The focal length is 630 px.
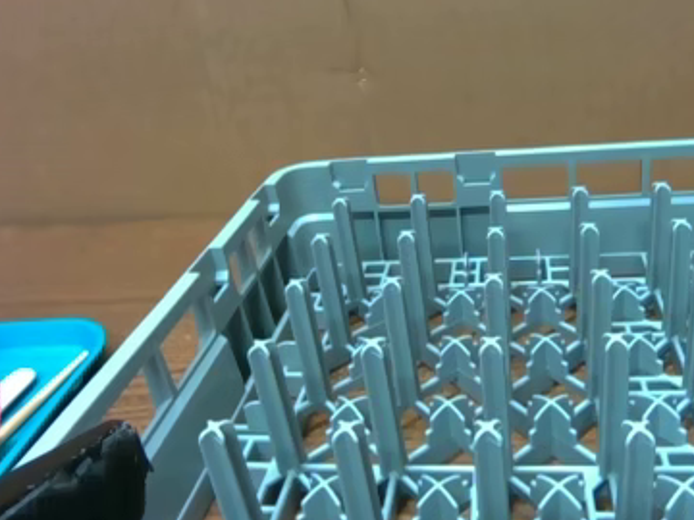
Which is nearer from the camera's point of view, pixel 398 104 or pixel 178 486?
pixel 178 486

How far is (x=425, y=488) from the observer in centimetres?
30.7

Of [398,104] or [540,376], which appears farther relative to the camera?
[398,104]

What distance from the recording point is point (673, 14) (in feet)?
1.62

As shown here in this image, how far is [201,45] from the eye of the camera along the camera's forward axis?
1.981ft

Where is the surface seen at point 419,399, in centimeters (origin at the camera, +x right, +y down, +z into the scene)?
(4.4, 8.3, 37.4)

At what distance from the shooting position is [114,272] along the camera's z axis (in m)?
0.61

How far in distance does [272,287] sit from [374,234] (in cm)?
9.3

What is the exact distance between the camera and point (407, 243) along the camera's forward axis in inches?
15.66

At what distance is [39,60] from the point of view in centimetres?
65.1

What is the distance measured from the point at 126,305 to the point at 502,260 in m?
0.32

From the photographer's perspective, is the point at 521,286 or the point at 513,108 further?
the point at 513,108

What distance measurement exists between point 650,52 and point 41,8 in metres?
0.57

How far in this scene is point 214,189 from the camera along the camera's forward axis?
680 millimetres

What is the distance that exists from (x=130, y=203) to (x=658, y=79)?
0.55 m

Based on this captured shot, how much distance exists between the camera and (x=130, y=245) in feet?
2.17

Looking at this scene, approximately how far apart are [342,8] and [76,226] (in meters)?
0.39

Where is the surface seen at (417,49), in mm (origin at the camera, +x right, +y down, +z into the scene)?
(65, -193, 559)

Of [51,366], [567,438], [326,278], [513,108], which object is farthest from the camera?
[513,108]

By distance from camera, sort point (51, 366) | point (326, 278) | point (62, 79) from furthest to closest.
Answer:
point (62, 79), point (51, 366), point (326, 278)

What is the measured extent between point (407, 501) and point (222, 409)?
4.65 inches

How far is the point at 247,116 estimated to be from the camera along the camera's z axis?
24.78 inches

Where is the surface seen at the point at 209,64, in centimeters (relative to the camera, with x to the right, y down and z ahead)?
(-12.9, -18.8, 61.2)
